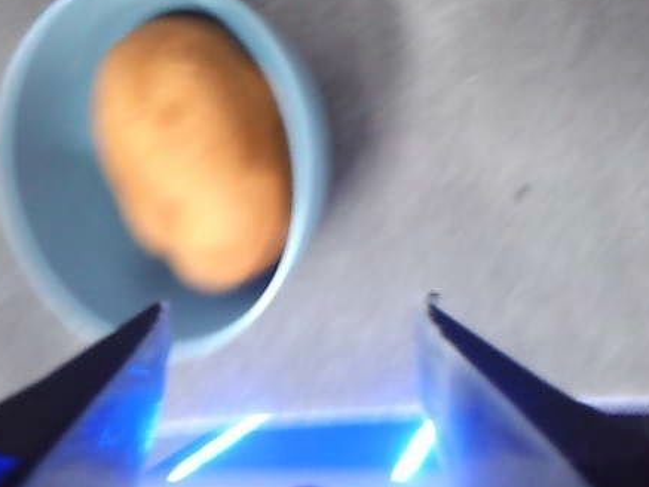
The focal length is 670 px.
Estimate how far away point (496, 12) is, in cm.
21.1
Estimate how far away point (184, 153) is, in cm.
19.8
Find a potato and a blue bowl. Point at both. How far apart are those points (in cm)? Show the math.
Potato: at (187, 121), depth ≈ 19.9 cm
Blue bowl: at (82, 259), depth ≈ 24.4 cm
Gap in the image plane ≈ 6.5 cm
Depth gap = 24.4 − 19.9 = 4.5 cm
Distance = √(gap in the image plane² + depth gap²) = √(6.5² + 4.5²) = 7.9 cm
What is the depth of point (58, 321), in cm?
31.6
